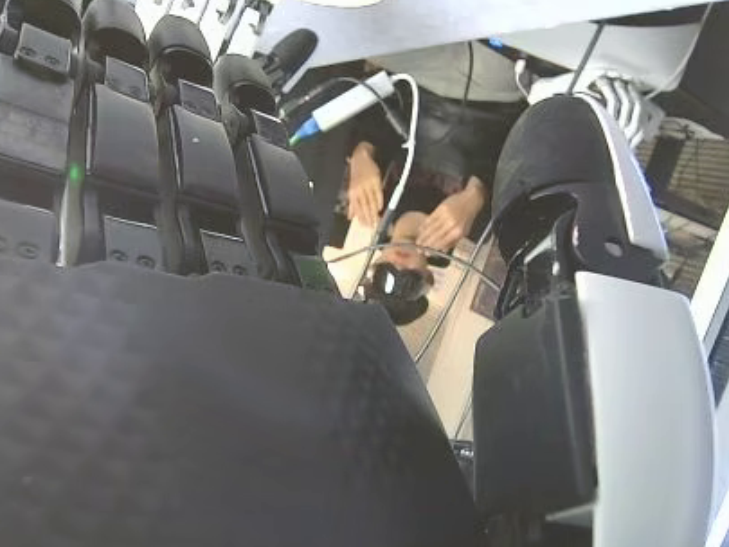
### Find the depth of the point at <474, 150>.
Roughly 68.1 inches.

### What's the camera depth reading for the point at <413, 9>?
Roughly 19.6 inches.

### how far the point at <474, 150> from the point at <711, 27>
Roughly 30.5 inches.

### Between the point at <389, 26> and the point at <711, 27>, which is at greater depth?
The point at <711, 27>.

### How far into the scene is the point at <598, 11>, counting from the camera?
Roughly 15.4 inches.

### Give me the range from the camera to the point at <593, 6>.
Roughly 15.3 inches.

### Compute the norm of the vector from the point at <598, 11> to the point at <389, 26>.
Roughly 9.0 inches.

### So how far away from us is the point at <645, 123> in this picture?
Roughly 41.7 inches.

